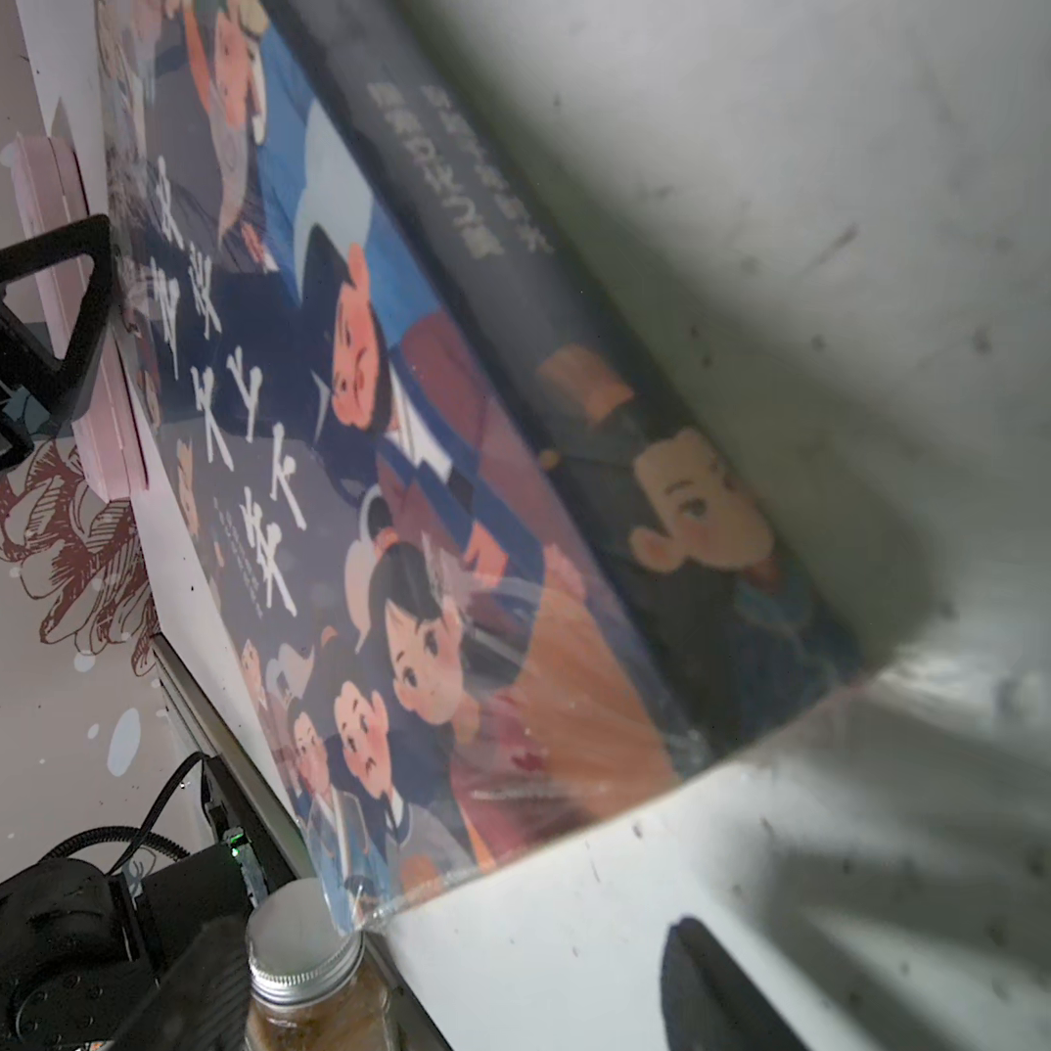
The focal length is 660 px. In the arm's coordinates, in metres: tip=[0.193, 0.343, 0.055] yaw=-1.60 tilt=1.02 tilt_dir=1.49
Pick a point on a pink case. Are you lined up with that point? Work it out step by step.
Pink case: at (51, 203)
Where the gripper would land if it went straight down: (648, 831)
Error right in the picture ≈ -0.434 m
Error up in the picture ≈ 0.110 m
Picture right, in the arm's axes = (cos(yaw), sin(yaw)) = (cos(-1.60), sin(-1.60)) = (-0.029, -1.000)
Picture up, in the arm's axes = (-sin(yaw), cos(yaw)) = (1.000, -0.029)
Move = error right · picture right + error up · picture up = -0.434 · (-0.029, -1.000) + 0.110 · (1.000, -0.029) = (0.123, 0.431) m
Goal = tip + move = (0.193, 0.343) + (0.123, 0.431) = (0.316, 0.774) m
Length of the move = √(0.123² + 0.431²) = 0.448 m
Lined up (within 0.02 m)? 0.448 ≥ 0.02, so no
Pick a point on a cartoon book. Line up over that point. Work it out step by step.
Cartoon book: at (527, 615)
Where the gripper would land if it went straight down: (648, 831)
Error right in the picture ≈ -0.001 m
Error up in the picture ≈ 0.046 m
Picture right, in the arm's axes = (cos(yaw), sin(yaw)) = (cos(-1.60), sin(-1.60)) = (-0.029, -1.000)
Picture up, in the arm's axes = (-sin(yaw), cos(yaw)) = (1.000, -0.029)
Move = error right · picture right + error up · picture up = -0.001 · (-0.029, -1.000) + 0.046 · (1.000, -0.029) = (0.046, 0.000) m
Goal = tip + move = (0.193, 0.343) + (0.046, 0.000) = (0.239, 0.343) m
Length of the move = √(0.046² + 0.000²) = 0.046 m
Already lined up (within 0.02 m)? 0.046 ≥ 0.02, so no
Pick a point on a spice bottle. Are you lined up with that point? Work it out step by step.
Spice bottle: at (318, 1038)
Where the gripper would land if it went straight down: (648, 831)
Error right in the picture ≈ -0.095 m
Error up in the picture ≈ -0.148 m
Picture right, in the arm's axes = (cos(yaw), sin(yaw)) = (cos(-1.60), sin(-1.60)) = (-0.029, -1.000)
Picture up, in the arm's axes = (-sin(yaw), cos(yaw)) = (1.000, -0.029)
Move = error right · picture right + error up · picture up = -0.095 · (-0.029, -1.000) + (-0.148) · (1.000, -0.029) = (-0.145, 0.099) m
Goal = tip + move = (0.193, 0.343) + (-0.145, 0.099) = (0.048, 0.442) m
Length of the move = √((-0.145)² + 0.099²) = 0.176 m
Lined up (within 0.02 m)? 0.176 ≥ 0.02, so no
